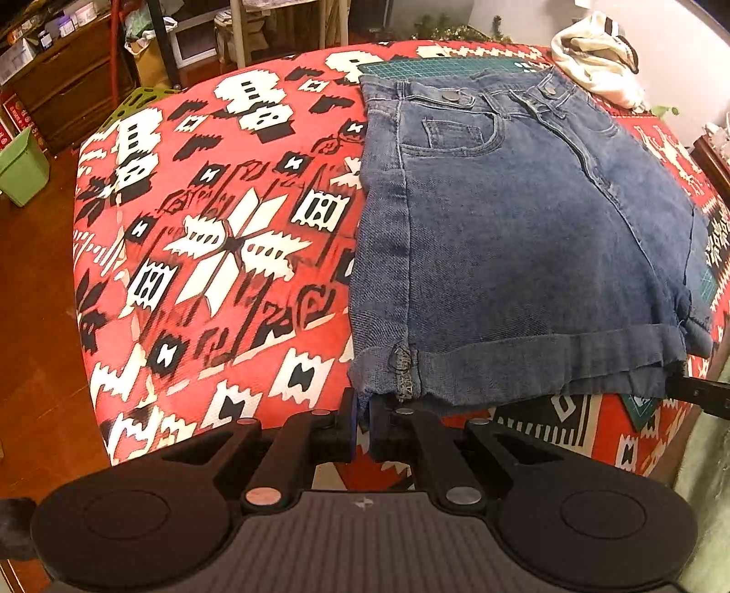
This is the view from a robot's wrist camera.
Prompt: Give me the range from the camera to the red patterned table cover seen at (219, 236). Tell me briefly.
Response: Somewhere near 208 millimetres.

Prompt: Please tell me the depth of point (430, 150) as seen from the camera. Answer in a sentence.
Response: It's 239 millimetres away.

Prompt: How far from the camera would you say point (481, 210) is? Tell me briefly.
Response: Roughly 222 millimetres.

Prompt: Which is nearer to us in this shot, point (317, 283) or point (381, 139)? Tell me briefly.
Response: point (317, 283)

